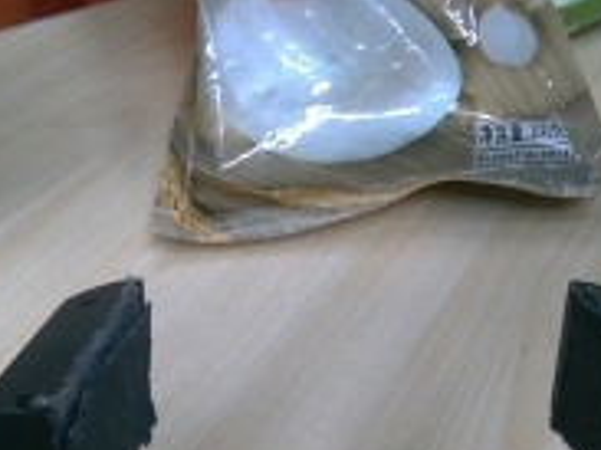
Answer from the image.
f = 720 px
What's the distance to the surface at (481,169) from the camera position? The depth is 224 millimetres.
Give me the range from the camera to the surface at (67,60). Estimated at 276 millimetres.
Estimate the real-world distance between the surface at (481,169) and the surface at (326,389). About 87 millimetres apart.
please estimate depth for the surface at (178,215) 217 millimetres, roughly.
